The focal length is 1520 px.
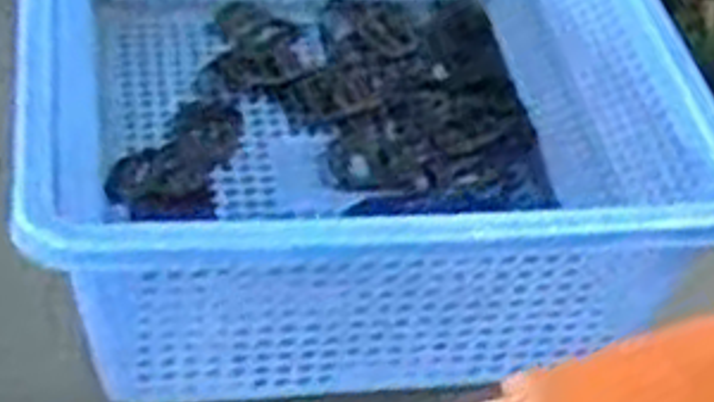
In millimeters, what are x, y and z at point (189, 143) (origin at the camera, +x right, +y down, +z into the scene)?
(-71, -24, 650)

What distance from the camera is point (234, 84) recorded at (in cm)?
68.9

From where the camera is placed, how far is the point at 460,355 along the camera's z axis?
1.763 feet

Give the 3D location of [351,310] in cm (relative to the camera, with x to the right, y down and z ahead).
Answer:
(-0.2, 3.6, 50.7)

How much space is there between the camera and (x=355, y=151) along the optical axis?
2.127ft

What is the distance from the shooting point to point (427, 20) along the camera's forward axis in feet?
2.41

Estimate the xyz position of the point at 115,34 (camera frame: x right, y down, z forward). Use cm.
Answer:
(-11.2, -7.8, 71.4)

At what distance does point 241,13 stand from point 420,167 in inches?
5.40

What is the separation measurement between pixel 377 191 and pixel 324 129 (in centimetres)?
4.7

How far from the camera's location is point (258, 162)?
646 mm

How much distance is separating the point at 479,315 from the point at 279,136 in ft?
0.56

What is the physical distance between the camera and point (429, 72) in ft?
2.32

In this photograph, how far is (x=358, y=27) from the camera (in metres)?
0.73

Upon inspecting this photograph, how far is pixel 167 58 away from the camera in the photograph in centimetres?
69.7

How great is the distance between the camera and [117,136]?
64.6 cm
